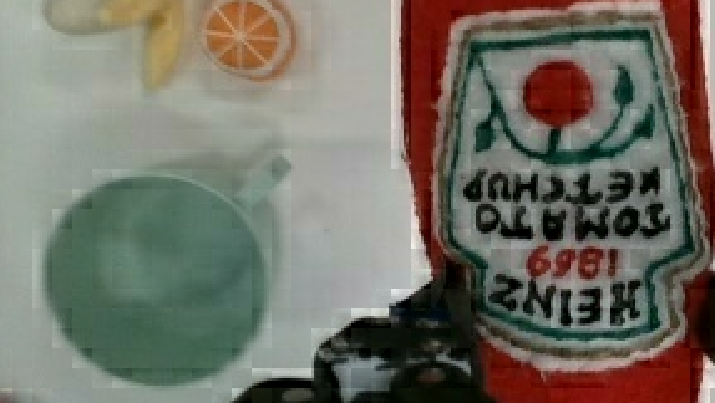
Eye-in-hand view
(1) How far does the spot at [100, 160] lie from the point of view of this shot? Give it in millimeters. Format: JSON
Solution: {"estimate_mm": 509}
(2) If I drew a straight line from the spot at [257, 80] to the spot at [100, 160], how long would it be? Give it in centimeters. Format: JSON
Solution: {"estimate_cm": 11.3}
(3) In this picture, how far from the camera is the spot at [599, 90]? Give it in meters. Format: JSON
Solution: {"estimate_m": 0.140}
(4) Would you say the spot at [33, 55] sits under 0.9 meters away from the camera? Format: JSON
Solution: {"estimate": true}
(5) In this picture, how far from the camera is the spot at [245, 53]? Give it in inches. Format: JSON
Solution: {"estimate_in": 19.3}
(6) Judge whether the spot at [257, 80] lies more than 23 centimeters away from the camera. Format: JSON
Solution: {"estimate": true}
